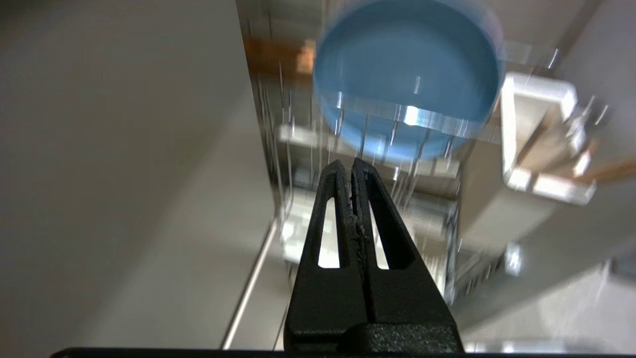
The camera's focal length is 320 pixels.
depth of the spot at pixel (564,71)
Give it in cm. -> 48.3 cm
